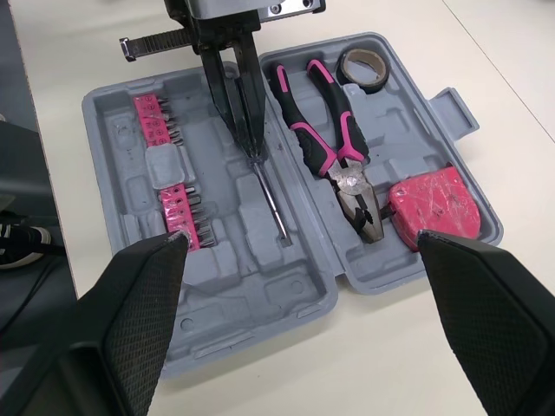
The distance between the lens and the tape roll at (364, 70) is 28.4 cm.
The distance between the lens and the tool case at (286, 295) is 20.9 cm.
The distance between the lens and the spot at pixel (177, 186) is 22.1 cm.
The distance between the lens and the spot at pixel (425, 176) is 24.2 cm.
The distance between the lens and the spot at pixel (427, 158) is 25.6 cm.
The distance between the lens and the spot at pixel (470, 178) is 24.2 cm.
